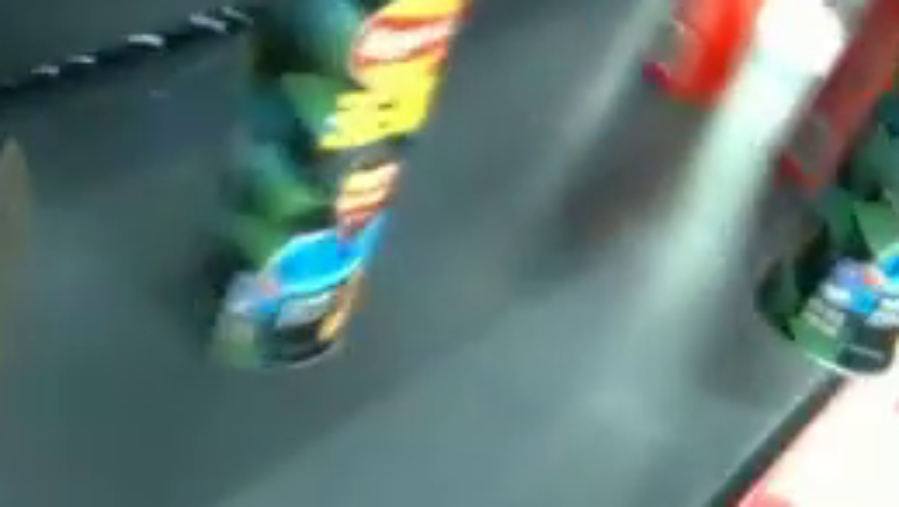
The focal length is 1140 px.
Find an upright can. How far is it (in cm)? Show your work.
Pixel: (324, 112)
Edge pixels: (248, 77), (432, 110)
Span in the image = sqrt((432 - 248)^2 + (110 - 77)^2) = 187 px
True span: about 6.5 cm
Depth = focal length * true span / span in the image = 1140 * 6.5 / 187 = 39.6 cm
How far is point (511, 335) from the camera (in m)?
0.502
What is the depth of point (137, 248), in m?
0.491
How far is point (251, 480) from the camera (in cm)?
41.2
